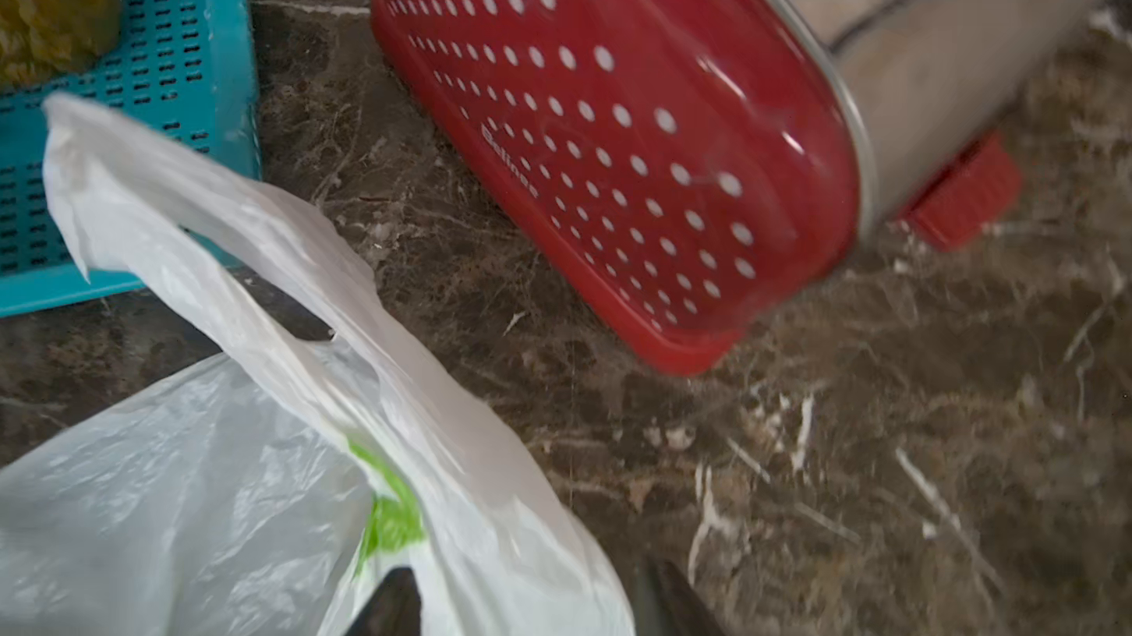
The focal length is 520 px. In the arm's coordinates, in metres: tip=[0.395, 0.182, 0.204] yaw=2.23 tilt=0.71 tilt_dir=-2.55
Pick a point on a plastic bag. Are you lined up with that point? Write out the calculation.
Plastic bag: at (239, 574)
Spot straight below the gripper: (512, 486)
Offset right in the image ≈ -0.129 m
Offset up in the image ≈ -0.036 m
Image right, in the arm's axes = (cos(yaw), sin(yaw)) = (cos(2.23), sin(2.23)) = (-0.612, 0.790)
Image up, in the arm's axes = (-sin(yaw), cos(yaw)) = (-0.790, -0.612)
Move = offset right × image right + offset up × image up = -0.129 × (-0.612, 0.790) + (-0.036) × (-0.790, -0.612) = (0.107, -0.080) m
New position = tip + move = (0.395, 0.182) + (0.107, -0.080) = (0.502, 0.102) m
Length of the move = √(0.107² + (-0.080)²) = 0.134 m
Lined up (within 0.02 m)? 0.134 ≥ 0.02, so no
